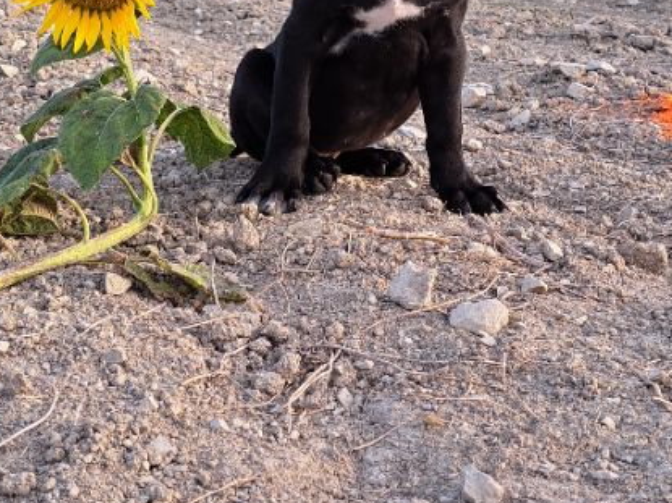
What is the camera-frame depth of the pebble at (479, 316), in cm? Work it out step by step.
Edge pixels: (449, 313), (509, 320)
Physical size across the line of sight ≈ 4.4 cm
Size in pixels = √((509 − 449)² + (320 − 313)²) = 60 px
Focal length ≈ 1700 px
Distance from the camera = focal length × physical size ÷ size in pixels = 1700 × 4.4 ÷ 60 = 124.7 cm
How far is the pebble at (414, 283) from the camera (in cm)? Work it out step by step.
Edge pixels: (418, 267), (403, 308)
Physical size across the line of sight ≈ 3.3 cm
Size in pixels = √((418 − 403)² + (308 − 267)²) = 44 px
Distance from the camera = focal length × physical size ÷ size in pixels = 1700 × 3.3 ÷ 44 = 127.5 cm
